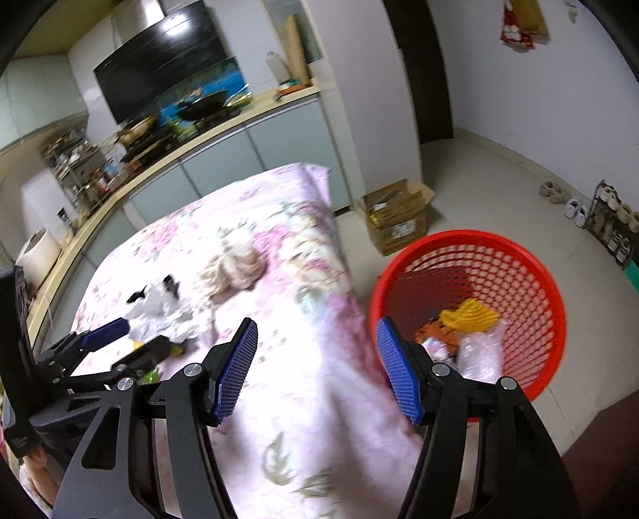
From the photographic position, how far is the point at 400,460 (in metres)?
0.127

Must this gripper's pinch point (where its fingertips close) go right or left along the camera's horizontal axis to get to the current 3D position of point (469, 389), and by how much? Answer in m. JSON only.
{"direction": "right", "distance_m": 0.054}

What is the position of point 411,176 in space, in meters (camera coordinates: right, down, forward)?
(0.468, -0.425, 1.105)

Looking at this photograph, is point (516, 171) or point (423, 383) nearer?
point (423, 383)

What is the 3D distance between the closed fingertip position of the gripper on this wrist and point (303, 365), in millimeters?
72

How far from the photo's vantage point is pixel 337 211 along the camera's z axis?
1517 mm

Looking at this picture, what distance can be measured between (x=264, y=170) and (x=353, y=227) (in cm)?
58.0

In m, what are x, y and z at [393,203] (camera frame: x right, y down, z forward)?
(0.332, -0.256, 1.014)

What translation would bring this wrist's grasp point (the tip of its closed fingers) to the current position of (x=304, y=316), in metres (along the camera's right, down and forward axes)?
(-0.012, 0.012, 0.084)

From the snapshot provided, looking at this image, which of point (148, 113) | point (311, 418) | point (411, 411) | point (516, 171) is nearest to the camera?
point (411, 411)

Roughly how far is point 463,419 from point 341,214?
148.0cm

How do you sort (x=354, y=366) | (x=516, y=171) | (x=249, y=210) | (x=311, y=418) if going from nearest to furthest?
(x=311, y=418)
(x=354, y=366)
(x=249, y=210)
(x=516, y=171)

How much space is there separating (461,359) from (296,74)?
4.464 feet

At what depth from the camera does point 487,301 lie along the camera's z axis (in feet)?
0.909

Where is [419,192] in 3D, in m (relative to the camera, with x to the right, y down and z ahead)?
(0.459, -0.313, 1.001)

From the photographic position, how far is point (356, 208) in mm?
1386

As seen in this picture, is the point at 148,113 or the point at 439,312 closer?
the point at 439,312

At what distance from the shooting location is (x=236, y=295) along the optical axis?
0.270m

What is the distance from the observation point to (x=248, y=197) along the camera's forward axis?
0.445 meters

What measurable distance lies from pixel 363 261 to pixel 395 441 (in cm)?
106.1

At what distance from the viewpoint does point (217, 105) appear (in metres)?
1.089

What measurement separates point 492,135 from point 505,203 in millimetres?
879

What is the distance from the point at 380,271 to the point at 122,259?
3.282ft

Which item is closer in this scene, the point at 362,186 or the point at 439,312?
the point at 439,312

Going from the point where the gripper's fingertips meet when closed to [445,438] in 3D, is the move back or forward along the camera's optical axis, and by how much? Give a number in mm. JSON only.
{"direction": "back", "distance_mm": 84}

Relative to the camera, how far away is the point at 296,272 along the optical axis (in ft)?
0.844

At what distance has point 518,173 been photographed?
1.270 metres
